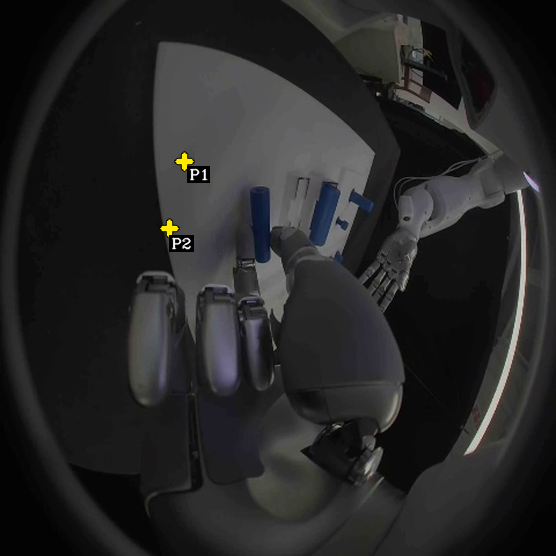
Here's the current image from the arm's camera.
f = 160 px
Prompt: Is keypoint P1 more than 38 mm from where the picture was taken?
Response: Yes.

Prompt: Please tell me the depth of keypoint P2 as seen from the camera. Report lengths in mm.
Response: Around 90 mm.

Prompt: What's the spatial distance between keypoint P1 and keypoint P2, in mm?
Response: Around 37 mm.

